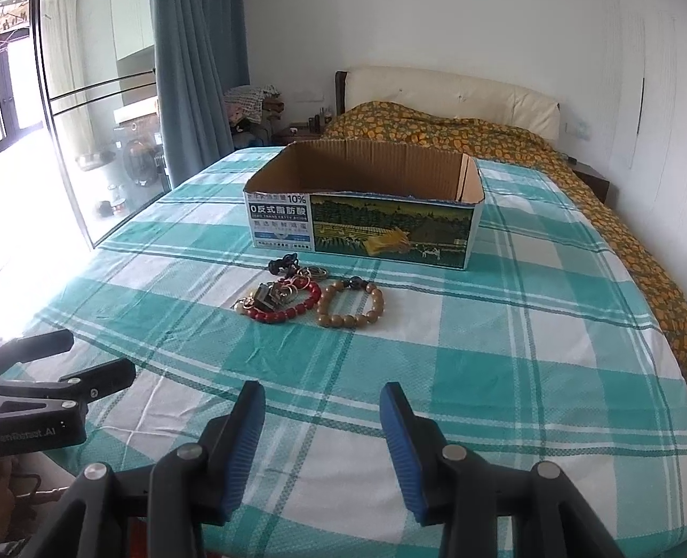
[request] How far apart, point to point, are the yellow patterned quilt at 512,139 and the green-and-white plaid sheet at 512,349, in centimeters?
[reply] Roughly 221.6 cm.
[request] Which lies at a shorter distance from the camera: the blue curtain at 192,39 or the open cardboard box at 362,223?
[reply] The open cardboard box.
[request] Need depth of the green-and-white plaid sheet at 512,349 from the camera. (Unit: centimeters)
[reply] Roughly 27.6 cm.
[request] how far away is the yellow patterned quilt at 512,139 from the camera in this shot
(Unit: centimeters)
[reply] Roughly 193.1 cm.
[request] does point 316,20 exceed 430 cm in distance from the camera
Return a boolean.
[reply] False
